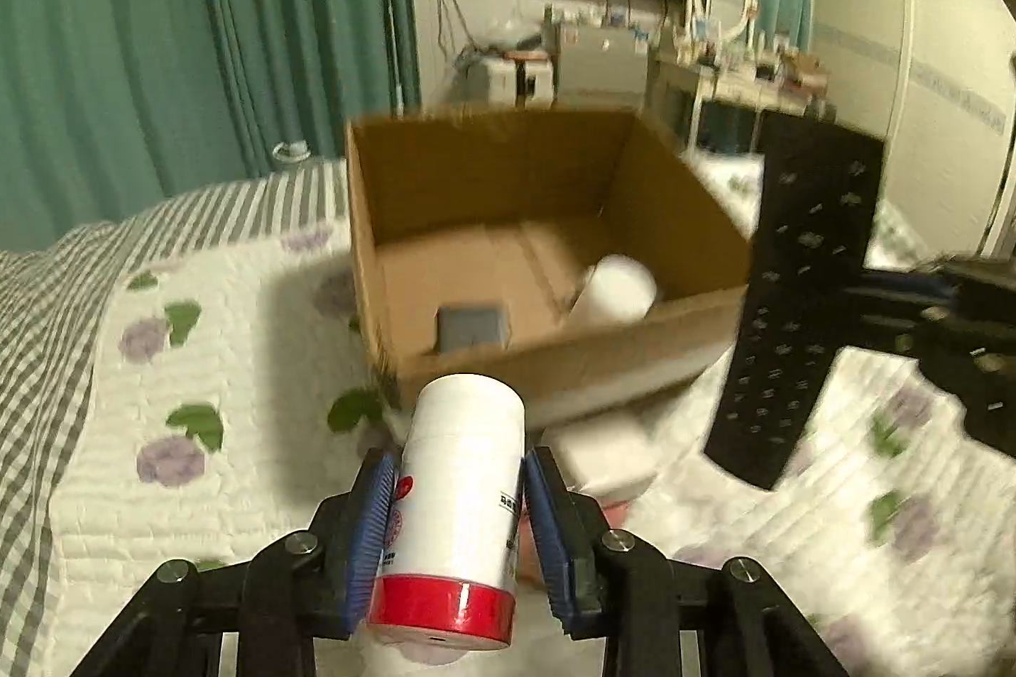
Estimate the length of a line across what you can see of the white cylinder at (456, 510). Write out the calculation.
Actual size ≈ 3.1 cm
Opposite edges: (393, 503), (518, 518)
Size in the image = √((518 − 393)² + (518 − 503)²) = 126 px
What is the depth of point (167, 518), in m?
0.197
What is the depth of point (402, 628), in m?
0.086
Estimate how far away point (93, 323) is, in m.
0.292
